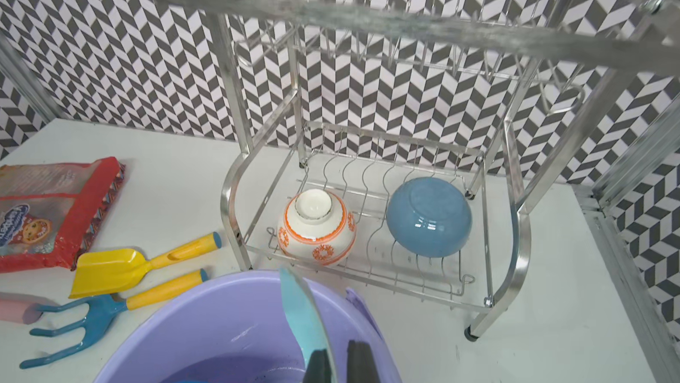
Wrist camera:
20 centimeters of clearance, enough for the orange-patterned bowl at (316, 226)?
Yes.

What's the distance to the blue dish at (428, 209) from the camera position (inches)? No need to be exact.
14

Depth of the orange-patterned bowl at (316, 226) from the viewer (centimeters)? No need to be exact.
35

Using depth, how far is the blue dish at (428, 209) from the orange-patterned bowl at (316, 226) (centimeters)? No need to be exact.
14

